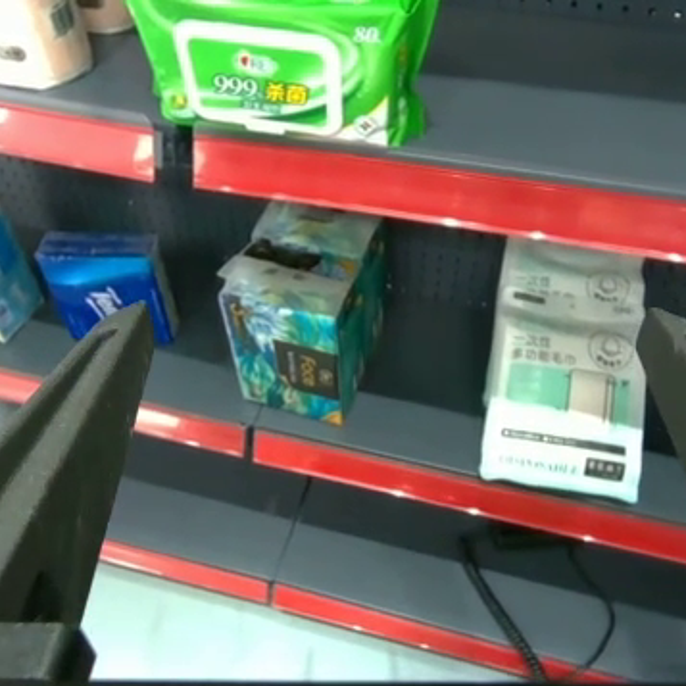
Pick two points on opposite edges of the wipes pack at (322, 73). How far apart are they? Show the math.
Actual size ~ 19.0 cm
Endpoints: (152, 73), (419, 73)
Apparent size = 419 - 152 = 267 px
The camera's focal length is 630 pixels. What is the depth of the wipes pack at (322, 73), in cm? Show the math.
Distance from the camera = focal length * actual size / apparent size = 630 * 19.0 / 267 = 44.8 cm
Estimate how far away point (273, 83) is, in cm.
42.7
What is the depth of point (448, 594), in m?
1.02
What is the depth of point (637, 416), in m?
0.72
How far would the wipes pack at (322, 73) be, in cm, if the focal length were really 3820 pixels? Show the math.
Distance from the camera = focal length * actual size / apparent size = 3820 * 19.0 / 267 = 271.8 cm
